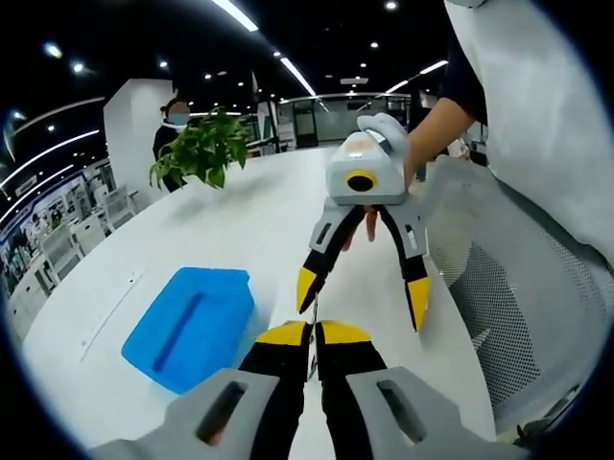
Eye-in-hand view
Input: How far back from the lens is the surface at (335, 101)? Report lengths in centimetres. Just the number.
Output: 495.3
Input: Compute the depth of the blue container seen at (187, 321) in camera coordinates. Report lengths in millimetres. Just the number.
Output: 221
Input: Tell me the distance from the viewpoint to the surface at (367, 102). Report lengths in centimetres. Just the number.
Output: 493.8
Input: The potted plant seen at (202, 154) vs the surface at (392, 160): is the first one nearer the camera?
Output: no
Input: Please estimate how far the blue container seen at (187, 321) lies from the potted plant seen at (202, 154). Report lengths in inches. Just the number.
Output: 20.3
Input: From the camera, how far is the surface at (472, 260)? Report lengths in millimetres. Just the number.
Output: 261
